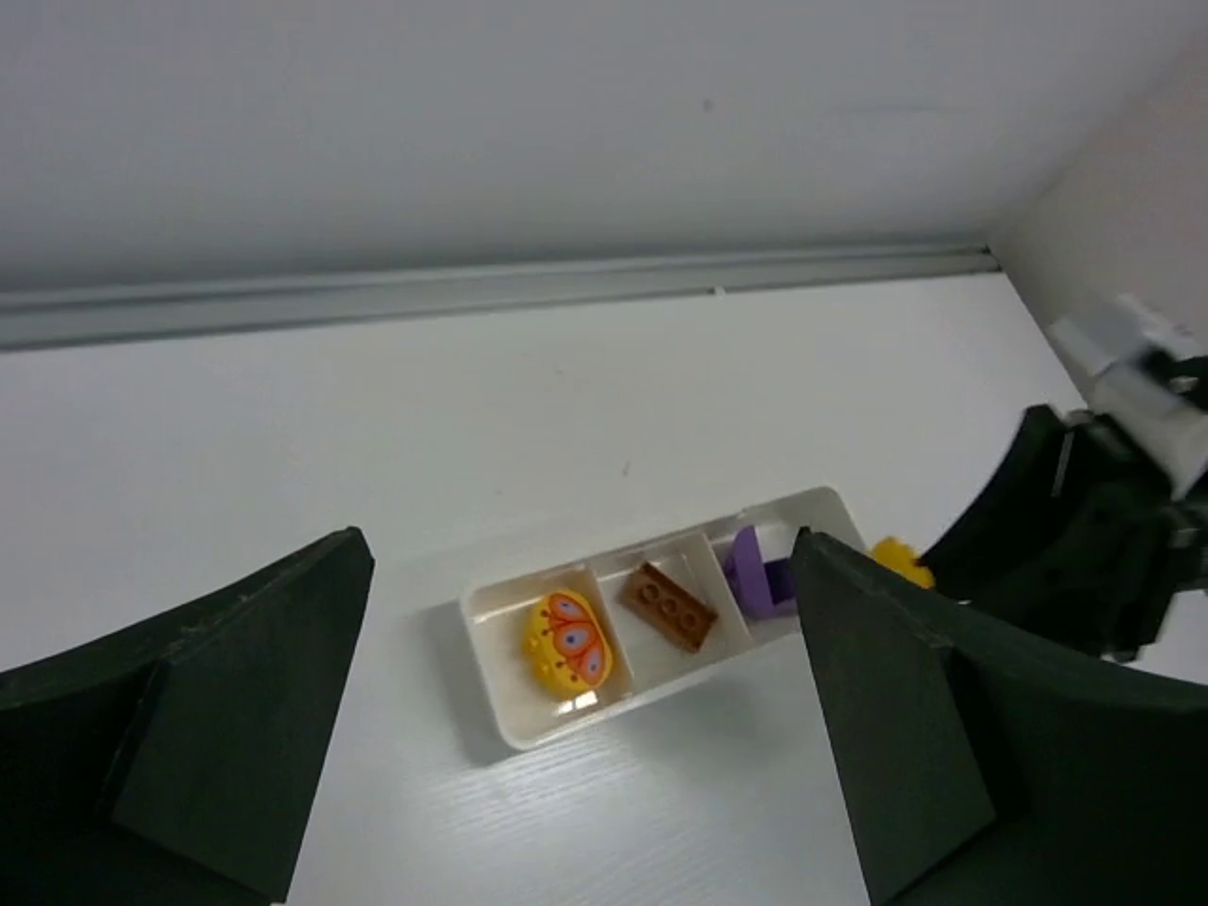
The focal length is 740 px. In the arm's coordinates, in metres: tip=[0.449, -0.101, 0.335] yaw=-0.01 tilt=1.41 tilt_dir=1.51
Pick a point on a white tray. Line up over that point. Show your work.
White tray: pixel (652, 669)
Going straight down, the gripper lands at: (414, 764)
Offset right in the picture ~ 0.146 m
Offset up in the picture ~ 0.063 m
Picture right, in the arm's axes = (cos(yaw), sin(yaw)) = (cos(-0.01), sin(-0.01)) = (1.000, -0.010)
Picture up, in the arm's axes = (-sin(yaw), cos(yaw)) = (0.010, 1.000)
Move = offset right * picture right + offset up * picture up = 0.146 * (1.000, -0.010) + 0.063 * (0.010, 1.000) = (0.147, 0.062) m
New position = tip + move = (0.449, -0.101) + (0.147, 0.062) = (0.596, -0.039) m
Length of the move = sqrt(0.147**2 + 0.062**2) = 0.160 m
Lined up to begin with (within 0.02 m)? 0.160 >= 0.02, so no
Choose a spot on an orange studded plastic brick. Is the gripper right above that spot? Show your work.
Orange studded plastic brick: pixel (652, 595)
Going straight down, the gripper lands at: (414, 764)
Offset right in the picture ~ 0.145 m
Offset up in the picture ~ 0.111 m
Picture right, in the arm's axes = (cos(yaw), sin(yaw)) = (cos(-0.01), sin(-0.01)) = (1.000, -0.010)
Picture up, in the arm's axes = (-sin(yaw), cos(yaw)) = (0.010, 1.000)
Move = offset right * picture right + offset up * picture up = 0.145 * (1.000, -0.010) + 0.111 * (0.010, 1.000) = (0.146, 0.110) m
New position = tip + move = (0.449, -0.101) + (0.146, 0.110) = (0.595, 0.009) m
Length of the move = sqrt(0.146**2 + 0.110**2) = 0.183 m
Lined up (within 0.02 m)? 0.183 >= 0.02, so no
